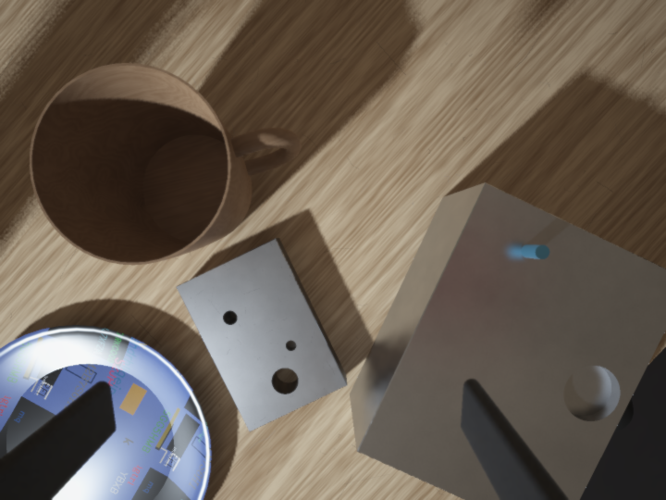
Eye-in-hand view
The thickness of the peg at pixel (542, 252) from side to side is 7 mm.
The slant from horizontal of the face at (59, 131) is 86°.
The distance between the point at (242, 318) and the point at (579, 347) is 197 mm.
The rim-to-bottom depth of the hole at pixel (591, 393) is 5 mm.
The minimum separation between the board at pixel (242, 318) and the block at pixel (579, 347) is 8 mm.
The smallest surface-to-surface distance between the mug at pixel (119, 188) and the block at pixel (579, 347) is 99 mm.
